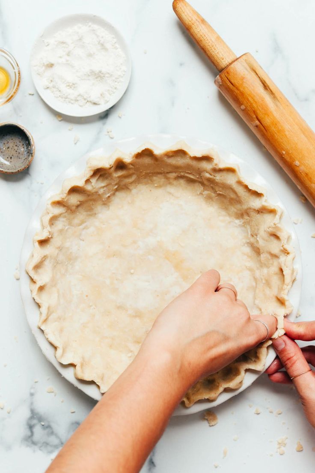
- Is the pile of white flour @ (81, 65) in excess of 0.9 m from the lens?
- no
